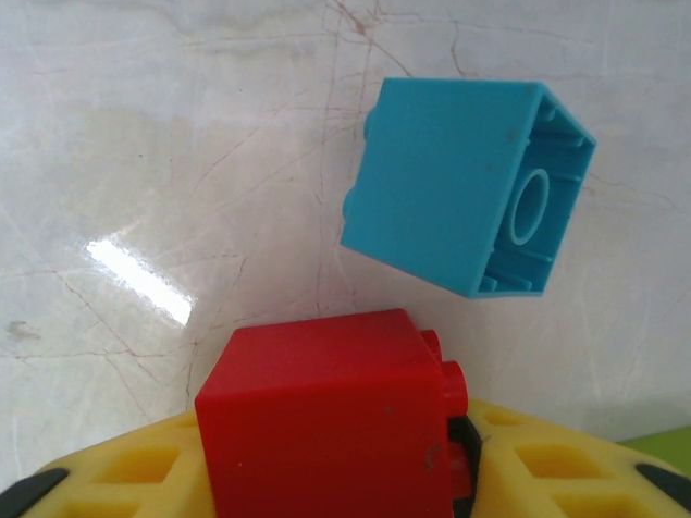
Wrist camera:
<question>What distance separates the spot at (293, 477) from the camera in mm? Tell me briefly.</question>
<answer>I'd say 67mm.</answer>
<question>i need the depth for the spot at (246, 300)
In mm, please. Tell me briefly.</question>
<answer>Around 94mm.</answer>
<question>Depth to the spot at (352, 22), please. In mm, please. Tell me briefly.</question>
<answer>84mm or so.</answer>
